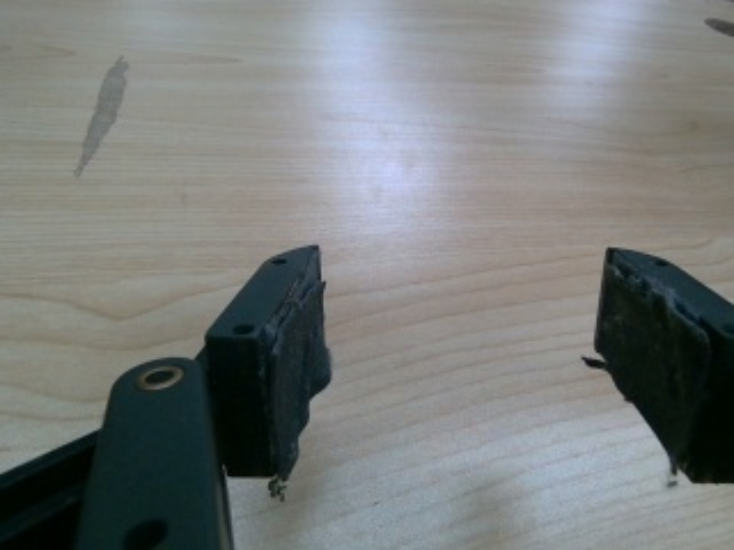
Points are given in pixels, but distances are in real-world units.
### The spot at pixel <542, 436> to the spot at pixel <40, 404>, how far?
12.3cm

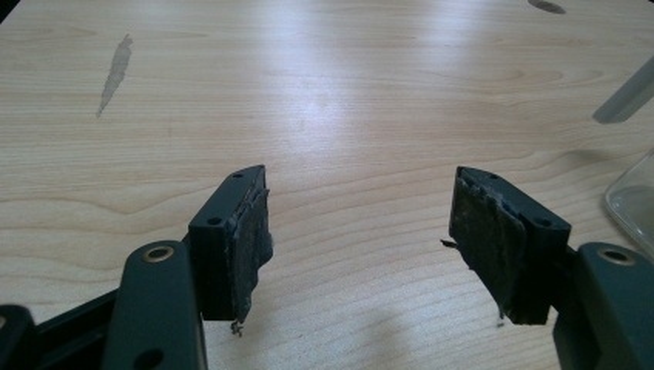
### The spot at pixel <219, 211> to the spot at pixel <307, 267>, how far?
6.5cm

